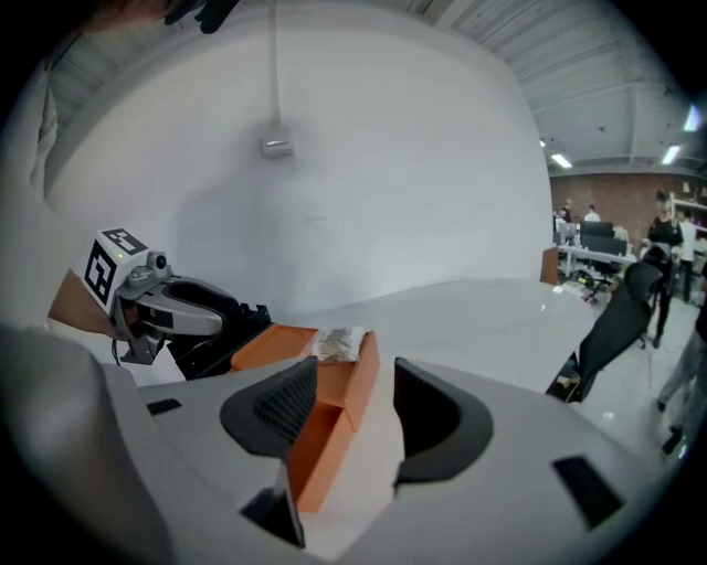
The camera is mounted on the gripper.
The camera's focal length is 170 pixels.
Query: How far back from the lens is point 337,193 (centimeters)? Number only.
Result: 50.1
Query: Give an estimate of the distance between point 288,411 and point 432,227. I need it in centimeters. Number only.
Result: 68.1
Query: Given 12 cm, is point 319,338 nearer the camera than that?
Result: No.
Query: In this image, is point 288,411 over 4.2 cm away from the camera?
Result: Yes.
Query: Is point 299,361 less than 4 cm out from the lens?
Result: No.
Query: distance camera point 432,227
I need it in centimeters. Number only.
Result: 59.8
Query: Point 491,213 — depth (centimeters)? Number only.
Result: 65.2
Query: From point 337,193, how far is point 299,361 (centimeters)? Number only.
Result: 52.0
